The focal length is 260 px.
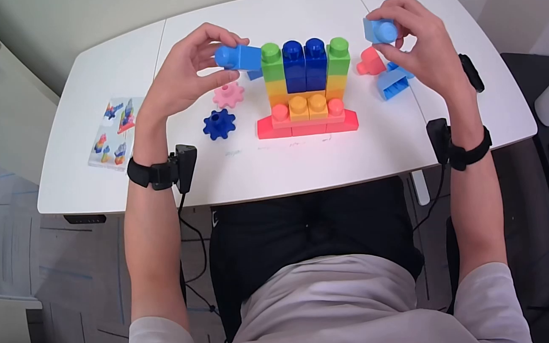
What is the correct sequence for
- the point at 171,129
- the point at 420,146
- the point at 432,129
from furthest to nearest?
the point at 171,129 > the point at 420,146 > the point at 432,129

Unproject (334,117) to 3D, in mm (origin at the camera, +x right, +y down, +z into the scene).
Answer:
(104, -92, 436)

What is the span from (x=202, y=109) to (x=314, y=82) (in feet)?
0.83

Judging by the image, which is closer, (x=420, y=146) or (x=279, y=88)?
(x=279, y=88)

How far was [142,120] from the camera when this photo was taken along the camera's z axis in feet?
0.97

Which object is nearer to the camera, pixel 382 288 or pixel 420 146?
pixel 382 288

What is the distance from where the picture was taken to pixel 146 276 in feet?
1.03

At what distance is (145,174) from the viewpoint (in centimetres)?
30.9

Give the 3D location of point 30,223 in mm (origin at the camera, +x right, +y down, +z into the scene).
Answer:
(-1879, 481, 1324)

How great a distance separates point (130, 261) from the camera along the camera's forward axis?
1.060ft

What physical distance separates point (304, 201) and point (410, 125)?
290mm

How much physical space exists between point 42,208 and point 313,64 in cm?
77.8

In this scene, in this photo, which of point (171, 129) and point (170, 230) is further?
point (171, 129)

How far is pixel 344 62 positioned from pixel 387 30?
9.7cm

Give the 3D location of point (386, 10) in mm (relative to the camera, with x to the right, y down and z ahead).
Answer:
(137, -186, 245)

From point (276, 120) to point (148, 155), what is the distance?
22.7cm

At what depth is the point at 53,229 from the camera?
131.7 cm

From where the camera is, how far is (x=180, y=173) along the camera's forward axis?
1.218ft

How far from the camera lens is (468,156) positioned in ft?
0.92

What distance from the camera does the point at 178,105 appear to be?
0.29 metres

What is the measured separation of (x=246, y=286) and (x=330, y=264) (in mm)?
170

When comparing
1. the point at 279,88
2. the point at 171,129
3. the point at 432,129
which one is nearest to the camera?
the point at 432,129

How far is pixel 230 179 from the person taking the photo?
18.93 inches
